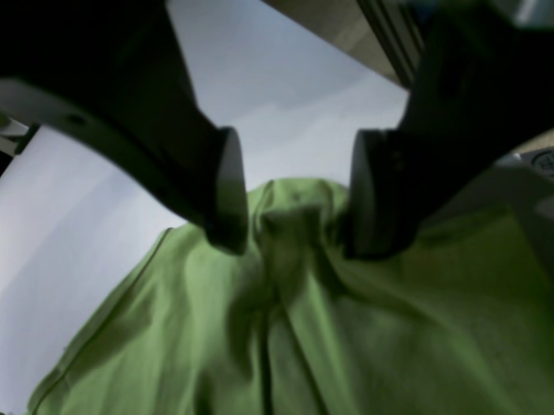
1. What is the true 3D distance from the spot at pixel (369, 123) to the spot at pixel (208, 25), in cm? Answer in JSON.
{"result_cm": 24.5}
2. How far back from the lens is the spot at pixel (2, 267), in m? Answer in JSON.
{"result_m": 0.326}
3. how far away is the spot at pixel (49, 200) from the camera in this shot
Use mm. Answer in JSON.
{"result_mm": 335}
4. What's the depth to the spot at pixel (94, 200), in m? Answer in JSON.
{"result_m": 0.266}
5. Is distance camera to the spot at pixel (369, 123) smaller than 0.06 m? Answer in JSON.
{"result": false}
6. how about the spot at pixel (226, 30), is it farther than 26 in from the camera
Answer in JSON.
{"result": false}
